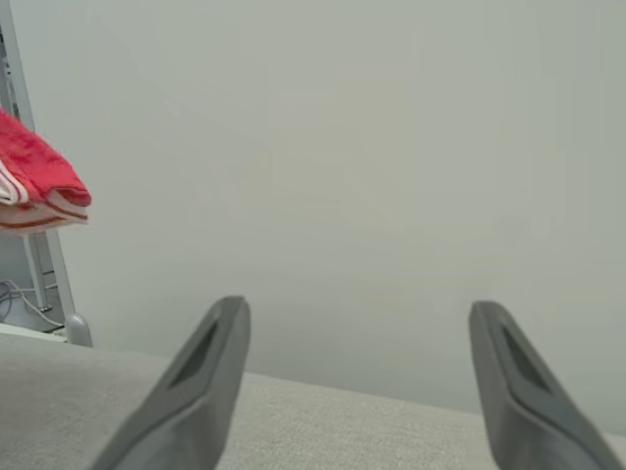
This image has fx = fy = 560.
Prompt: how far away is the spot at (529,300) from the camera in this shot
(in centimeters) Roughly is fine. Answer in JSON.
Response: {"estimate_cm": 53}

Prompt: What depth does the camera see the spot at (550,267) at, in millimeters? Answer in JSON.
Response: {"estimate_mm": 507}

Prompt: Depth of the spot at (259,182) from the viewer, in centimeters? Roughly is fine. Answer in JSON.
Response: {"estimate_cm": 63}

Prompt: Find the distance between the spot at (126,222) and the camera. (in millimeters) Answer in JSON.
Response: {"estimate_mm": 754}

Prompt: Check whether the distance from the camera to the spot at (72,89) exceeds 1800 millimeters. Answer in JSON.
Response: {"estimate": false}

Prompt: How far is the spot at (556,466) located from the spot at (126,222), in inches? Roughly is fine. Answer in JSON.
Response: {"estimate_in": 29}

